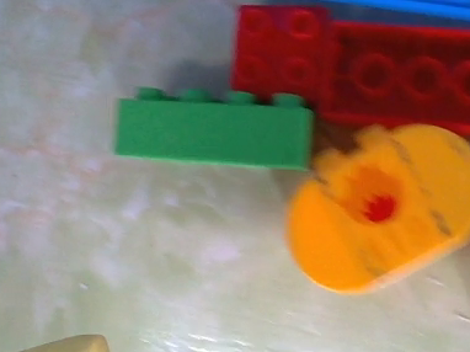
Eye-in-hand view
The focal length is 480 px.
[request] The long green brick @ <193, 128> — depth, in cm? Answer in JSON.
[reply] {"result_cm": 15.4}
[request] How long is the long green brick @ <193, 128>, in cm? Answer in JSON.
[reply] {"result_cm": 6.5}
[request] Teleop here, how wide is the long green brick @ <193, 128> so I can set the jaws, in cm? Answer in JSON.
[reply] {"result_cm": 1.9}
